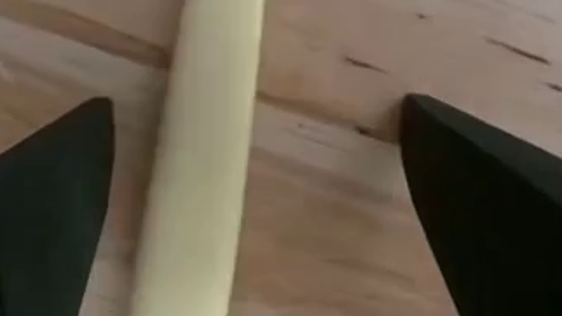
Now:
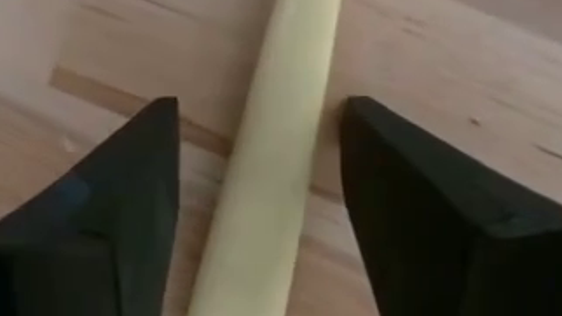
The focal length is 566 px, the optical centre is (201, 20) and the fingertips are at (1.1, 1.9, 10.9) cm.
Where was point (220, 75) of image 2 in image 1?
out of view
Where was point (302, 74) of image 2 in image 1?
out of view
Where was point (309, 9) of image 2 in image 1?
out of view
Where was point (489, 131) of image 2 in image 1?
[436, 25]
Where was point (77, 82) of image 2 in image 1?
[9, 3]
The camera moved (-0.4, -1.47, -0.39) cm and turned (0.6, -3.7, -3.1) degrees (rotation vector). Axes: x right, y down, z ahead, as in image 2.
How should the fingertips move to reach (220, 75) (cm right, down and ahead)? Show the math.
Same point in image 1: out of view, so can't triangulate
Estimated depth ≈ 9.6 cm
Right of the camera = (x - centre x) · depth / focal length = (220 - 201) · 9.6 / 566 = 0.3 cm
Down from the camera = (y - centre y) · depth / focal length = (75 - 20) · 9.6 / 566 = 0.9 cm
From the fingertips = (right, down, depth) - fingertips = (0.3, 0.9, 9.6) - (1.1, 1.9, 10.9) = (-0.8, -1.0, -1.3) cm
Is that point where the fingertips would close? maybe
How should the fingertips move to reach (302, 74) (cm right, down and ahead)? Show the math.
Same point in image 1: out of view, so can't triangulate
Estimated depth ≈ 9.1 cm
Right of the camera = (x - centre x) · depth / focal length = (302 - 201) · 9.1 / 566 = 1.6 cm
Down from the camera = (y - centre y) · depth / focal length = (74 - 20) · 9.1 / 566 = 0.9 cm
From the fingertips = (right, down, depth) - fingertips = (1.6, 0.9, 9.1) - (1.1, 1.9, 10.9) = (0.5, -1.0, -1.8) cm
Is that point where the fingertips would close? maybe
